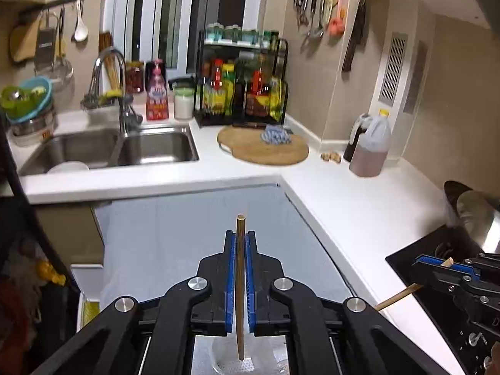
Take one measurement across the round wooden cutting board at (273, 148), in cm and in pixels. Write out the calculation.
True size ≈ 33.7 cm
Edges: (217, 140), (308, 154)
Apparent size = sqrt((308 - 217)^2 + (154 - 140)^2) = 92 px
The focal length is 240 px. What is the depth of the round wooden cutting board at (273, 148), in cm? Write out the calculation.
Distance = focal length * true size / apparent size = 240 * 33.7 / 92 = 87.9 cm
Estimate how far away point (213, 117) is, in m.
0.994
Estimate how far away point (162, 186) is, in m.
0.622
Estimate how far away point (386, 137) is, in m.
0.698
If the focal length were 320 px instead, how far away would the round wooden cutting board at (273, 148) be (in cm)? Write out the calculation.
Distance = focal length * true size / apparent size = 320 * 33.7 / 92 = 117.2 cm
